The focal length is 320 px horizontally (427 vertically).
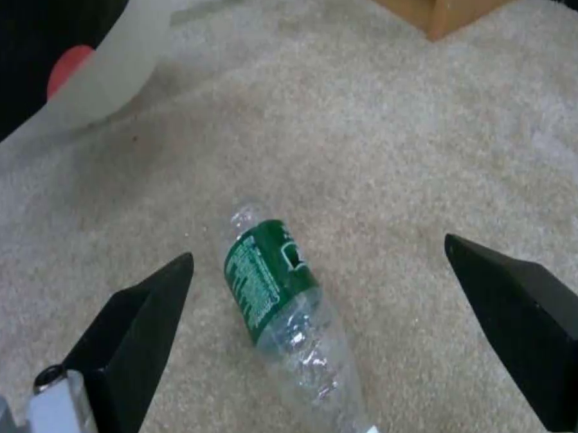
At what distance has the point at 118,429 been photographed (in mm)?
75

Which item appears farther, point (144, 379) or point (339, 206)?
point (339, 206)

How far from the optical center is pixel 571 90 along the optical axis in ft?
1.482

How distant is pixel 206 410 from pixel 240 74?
352 mm

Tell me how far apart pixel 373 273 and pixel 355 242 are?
0.030 metres

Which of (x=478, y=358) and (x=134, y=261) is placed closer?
(x=478, y=358)

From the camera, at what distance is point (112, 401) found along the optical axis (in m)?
0.073

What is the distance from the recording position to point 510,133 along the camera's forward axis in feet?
1.307

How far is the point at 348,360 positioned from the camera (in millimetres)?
213

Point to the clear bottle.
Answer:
(285, 309)

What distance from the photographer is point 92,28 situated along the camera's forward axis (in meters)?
0.165

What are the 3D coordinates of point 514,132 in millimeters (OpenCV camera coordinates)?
(291, -82, 402)

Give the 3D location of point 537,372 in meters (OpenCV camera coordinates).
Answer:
(0.065, 0.031, 0.081)

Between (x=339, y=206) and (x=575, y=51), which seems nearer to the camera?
(x=339, y=206)

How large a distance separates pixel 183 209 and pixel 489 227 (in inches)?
12.45

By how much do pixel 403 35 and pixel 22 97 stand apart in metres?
0.526

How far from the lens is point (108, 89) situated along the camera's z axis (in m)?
0.271

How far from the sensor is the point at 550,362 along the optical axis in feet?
0.251
